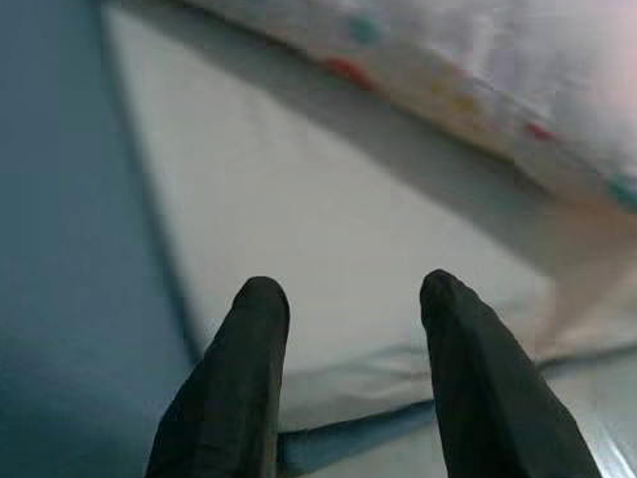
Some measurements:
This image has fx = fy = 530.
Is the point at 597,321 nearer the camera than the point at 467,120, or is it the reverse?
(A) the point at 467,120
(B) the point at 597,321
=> A
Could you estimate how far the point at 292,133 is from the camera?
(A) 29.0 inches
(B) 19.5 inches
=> B
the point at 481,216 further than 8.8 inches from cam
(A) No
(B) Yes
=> B
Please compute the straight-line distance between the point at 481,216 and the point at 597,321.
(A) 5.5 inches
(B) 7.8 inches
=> A
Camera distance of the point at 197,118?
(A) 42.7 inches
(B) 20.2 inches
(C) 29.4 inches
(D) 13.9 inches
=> B
